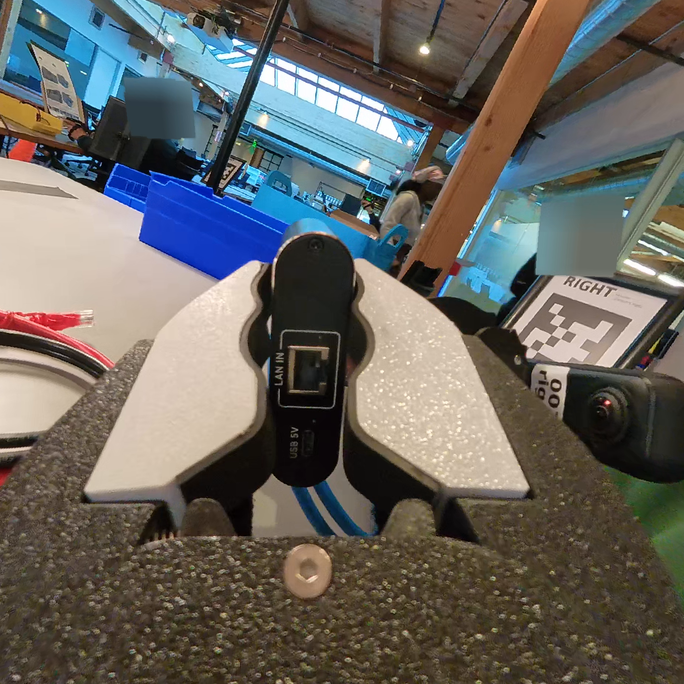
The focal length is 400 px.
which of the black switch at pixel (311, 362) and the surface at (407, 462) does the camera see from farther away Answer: The black switch at pixel (311, 362).
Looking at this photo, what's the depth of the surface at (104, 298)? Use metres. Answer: 0.352 metres.
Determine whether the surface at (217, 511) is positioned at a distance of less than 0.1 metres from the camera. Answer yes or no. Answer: Yes.
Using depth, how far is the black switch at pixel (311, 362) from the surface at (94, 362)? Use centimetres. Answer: 18.7 centimetres.
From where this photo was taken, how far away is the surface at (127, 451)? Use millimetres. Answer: 68 millimetres.
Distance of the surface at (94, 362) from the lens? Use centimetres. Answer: 23.6 centimetres.
